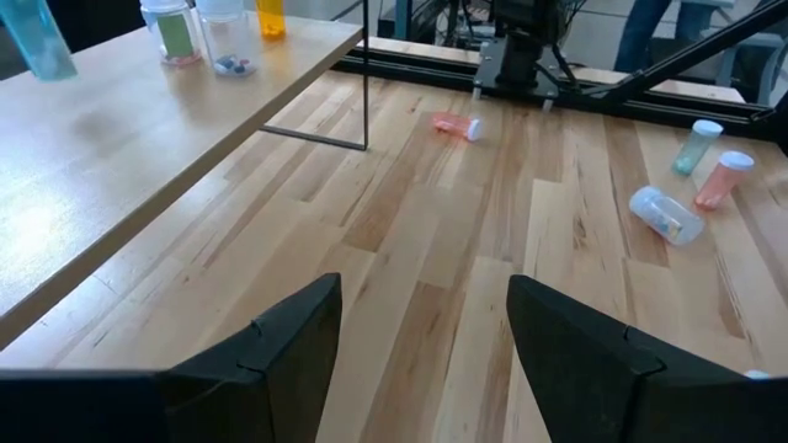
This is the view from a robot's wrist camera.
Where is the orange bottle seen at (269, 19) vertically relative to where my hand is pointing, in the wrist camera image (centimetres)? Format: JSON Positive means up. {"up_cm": 10.9}
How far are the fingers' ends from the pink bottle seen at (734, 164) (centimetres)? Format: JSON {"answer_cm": 43.7}
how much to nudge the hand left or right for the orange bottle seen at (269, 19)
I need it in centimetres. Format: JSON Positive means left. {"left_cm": 12.7}
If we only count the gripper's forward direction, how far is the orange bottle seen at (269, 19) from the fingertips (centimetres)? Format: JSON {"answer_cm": 30.6}
